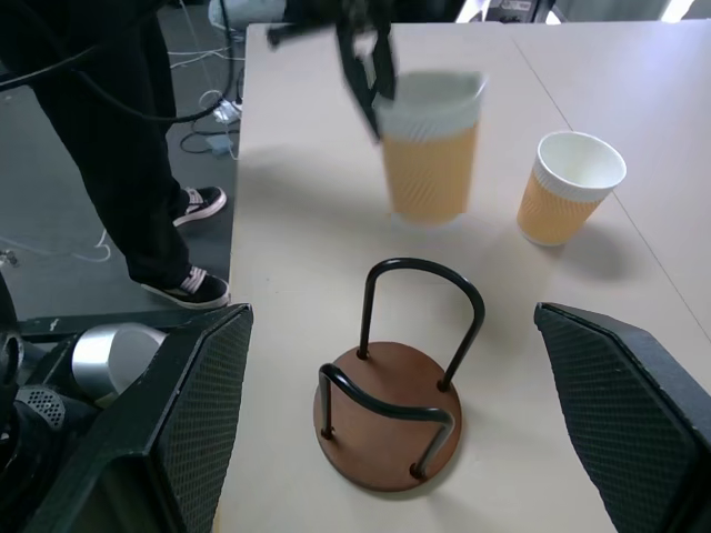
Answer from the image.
Tell me how far into the scene pixel (142, 249) sits, measured from the camera. Measure in cm.
106.3
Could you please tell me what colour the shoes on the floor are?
The shoes are black with white soles.
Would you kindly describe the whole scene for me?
A pale table holds a round brown base with two curved black bars, and two ribbed paper cups are further back, one of them close to a dark gripper. Two dark, textured gripper fingers reach in from the sides at the bottom. To the left, someone in dark trousers stands on a grey floor with cables around.
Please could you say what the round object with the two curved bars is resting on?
It is resting on the table.
How far does the person located at (134, 167) lie from the point of view of this shot in cm?
89.1
Pixel (542, 74) and the person located at (134, 167): distance in cm?
76.6
